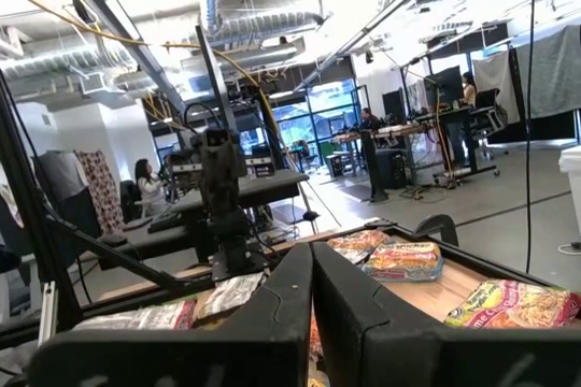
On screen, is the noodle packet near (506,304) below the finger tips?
Yes.
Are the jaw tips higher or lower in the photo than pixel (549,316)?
Higher.
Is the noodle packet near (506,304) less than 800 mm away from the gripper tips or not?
Yes.
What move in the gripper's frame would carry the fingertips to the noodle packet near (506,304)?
Right 240 mm; down 194 mm; forward 223 mm.
